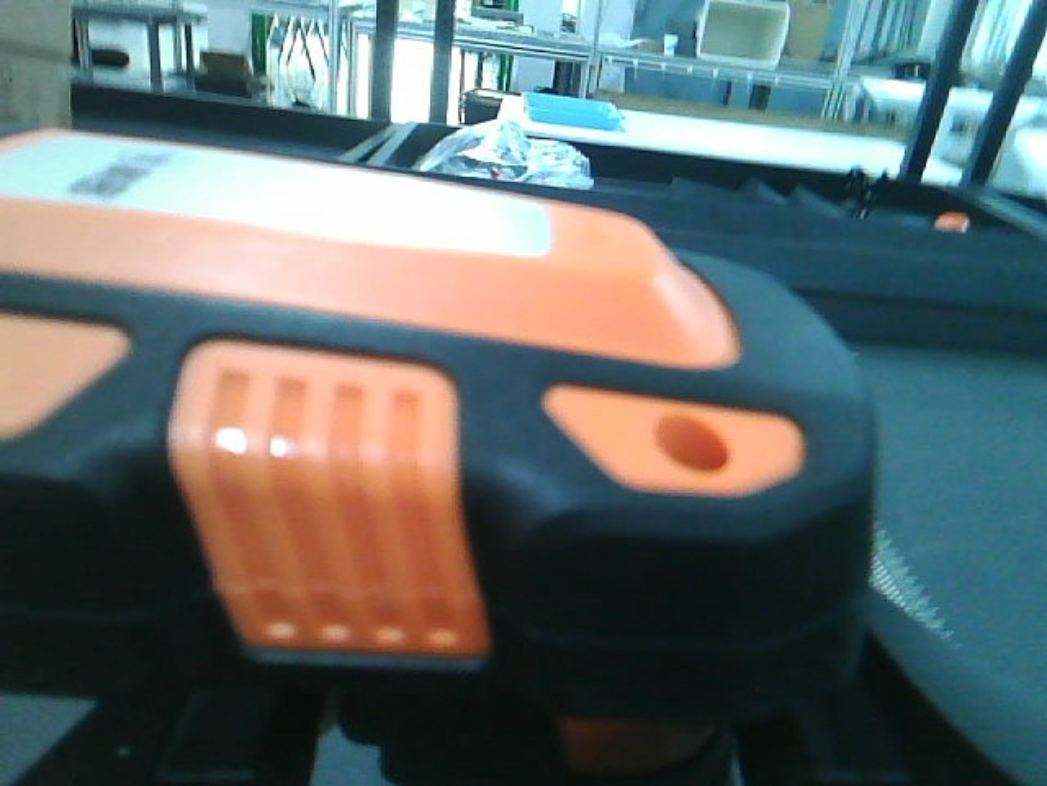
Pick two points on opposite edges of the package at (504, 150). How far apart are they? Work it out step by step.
Actual span ≈ 26.6 cm
Endpoints: (440, 143), (586, 159)
Span in pixels = sqrt((586 - 440)^2 + (159 - 143)^2) = 147 px
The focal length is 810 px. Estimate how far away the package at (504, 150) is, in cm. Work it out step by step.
Depth = focal length * actual span / span in pixels = 810 * 26.6 / 147 = 146.6 cm
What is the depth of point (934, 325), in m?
0.688
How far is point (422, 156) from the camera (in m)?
1.521
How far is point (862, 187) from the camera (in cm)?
156.5
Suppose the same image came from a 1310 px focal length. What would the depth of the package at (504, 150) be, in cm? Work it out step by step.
Depth = focal length * actual span / span in pixels = 1310 * 26.6 / 147 = 237.0 cm
